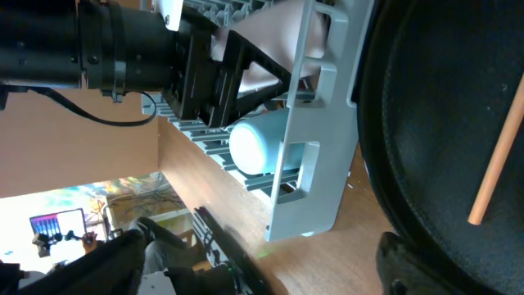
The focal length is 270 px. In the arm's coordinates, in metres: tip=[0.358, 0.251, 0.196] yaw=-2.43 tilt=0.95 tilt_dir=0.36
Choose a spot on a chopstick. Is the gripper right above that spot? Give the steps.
Chopstick: at (513, 119)
Where the gripper would land: (454, 169)
Error right in the picture ≈ 0.031 m
Error up in the picture ≈ 0.042 m
Picture right, in the arm's axes = (cos(yaw), sin(yaw)) = (cos(-2.43), sin(-2.43)) = (-0.757, -0.653)
Picture up, in the arm's axes = (-sin(yaw), cos(yaw)) = (0.653, -0.757)
Move = error right × picture right + error up × picture up = 0.031 × (-0.757, -0.653) + 0.042 × (0.653, -0.757) = (0.004, -0.052) m
Goal = tip + move = (0.358, 0.251) + (0.004, -0.052) = (0.362, 0.199) m
Length of the move = √(0.004² + (-0.052)²) = 0.052 m
Lined up (within 0.02 m)? 0.052 ≥ 0.02, so no
